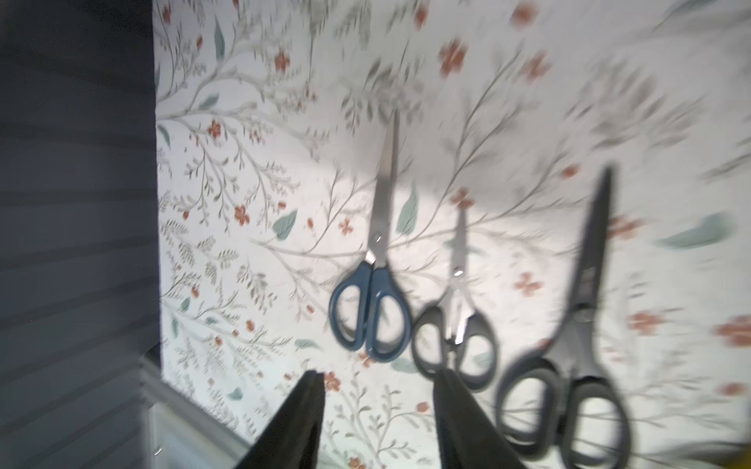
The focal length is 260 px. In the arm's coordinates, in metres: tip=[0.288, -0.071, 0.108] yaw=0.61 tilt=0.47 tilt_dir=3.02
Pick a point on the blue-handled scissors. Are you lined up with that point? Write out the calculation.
Blue-handled scissors: pixel (371, 277)
Spot straight below the gripper: (425, 287)
Offset right in the image: about -0.040 m
Offset up in the image: about 0.004 m
Image right, in the arm's axes = (cos(yaw), sin(yaw)) = (cos(0.61), sin(0.61)) = (0.820, 0.573)
Image up, in the arm's axes = (-sin(yaw), cos(yaw)) = (-0.573, 0.820)
Move = offset right * image right + offset up * image up = -0.040 * (0.820, 0.573) + 0.004 * (-0.573, 0.820) = (-0.035, -0.020) m
Target = tip + move = (0.288, -0.071) + (-0.035, -0.020) = (0.253, -0.091) m
Length of the move = sqrt((-0.035)^2 + (-0.020)^2) = 0.040 m
Lined up (within 0.02 m)? 0.040 >= 0.02, so no
